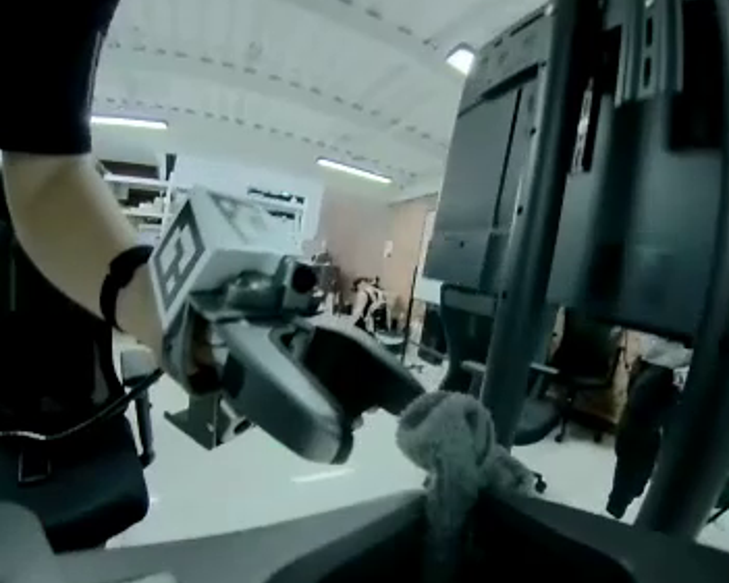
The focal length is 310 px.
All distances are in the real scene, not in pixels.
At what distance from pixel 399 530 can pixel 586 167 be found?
17.06 inches

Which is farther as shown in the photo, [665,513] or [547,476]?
[547,476]

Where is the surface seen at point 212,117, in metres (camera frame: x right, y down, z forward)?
(-2.336, -2.551, 4.488)

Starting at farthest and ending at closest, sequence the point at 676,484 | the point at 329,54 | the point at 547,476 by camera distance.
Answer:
the point at 329,54, the point at 547,476, the point at 676,484

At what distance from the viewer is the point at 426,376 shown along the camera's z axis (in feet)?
10.20

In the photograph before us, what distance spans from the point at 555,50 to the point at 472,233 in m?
0.34

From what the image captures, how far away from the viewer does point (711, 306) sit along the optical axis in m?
0.12

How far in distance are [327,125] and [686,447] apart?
480.1 cm

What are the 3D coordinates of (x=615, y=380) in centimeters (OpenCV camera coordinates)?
(201.2, 71.0, 192.6)

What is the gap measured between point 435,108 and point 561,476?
3.69 m

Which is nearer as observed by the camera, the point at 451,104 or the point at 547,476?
the point at 547,476

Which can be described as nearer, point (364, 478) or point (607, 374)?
point (364, 478)

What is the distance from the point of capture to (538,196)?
281 mm

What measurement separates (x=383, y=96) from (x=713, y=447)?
3885 millimetres

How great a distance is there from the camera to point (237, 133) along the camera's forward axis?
4.69 metres

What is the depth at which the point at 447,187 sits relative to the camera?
75.8cm

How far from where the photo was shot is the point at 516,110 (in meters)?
0.53

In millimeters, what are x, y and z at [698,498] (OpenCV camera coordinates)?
(206, 134, 98)

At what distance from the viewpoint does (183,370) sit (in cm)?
17.1

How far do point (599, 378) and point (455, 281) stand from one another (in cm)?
209.0

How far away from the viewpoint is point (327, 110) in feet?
11.95

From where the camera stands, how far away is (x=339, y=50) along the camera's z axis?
2.62m

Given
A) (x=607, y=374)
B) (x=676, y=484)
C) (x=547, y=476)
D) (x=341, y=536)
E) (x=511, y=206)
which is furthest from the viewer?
(x=607, y=374)
